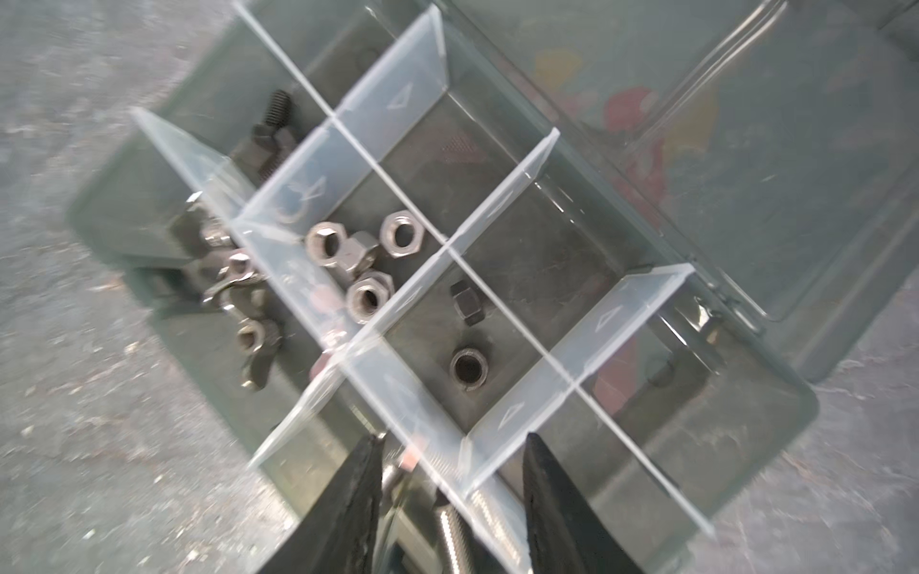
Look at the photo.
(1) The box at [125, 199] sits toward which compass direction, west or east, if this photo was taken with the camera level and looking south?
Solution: East
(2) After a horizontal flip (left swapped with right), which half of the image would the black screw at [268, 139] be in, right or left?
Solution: Right
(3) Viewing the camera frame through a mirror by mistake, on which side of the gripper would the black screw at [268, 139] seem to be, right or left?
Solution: Right
